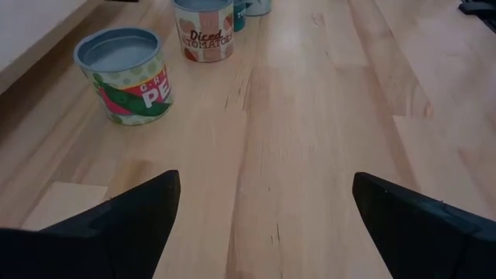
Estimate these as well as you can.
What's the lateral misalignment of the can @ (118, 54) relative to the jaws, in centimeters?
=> For the can @ (118, 54): 12 cm to the left.
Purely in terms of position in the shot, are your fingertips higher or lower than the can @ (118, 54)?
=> In the shot, the fingertips appear lower than the can @ (118, 54).
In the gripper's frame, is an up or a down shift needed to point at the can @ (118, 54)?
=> In the end effector's frame, the vertical direction toward the can @ (118, 54) is up.
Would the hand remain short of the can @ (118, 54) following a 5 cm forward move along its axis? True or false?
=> True.
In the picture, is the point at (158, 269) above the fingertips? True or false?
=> False.
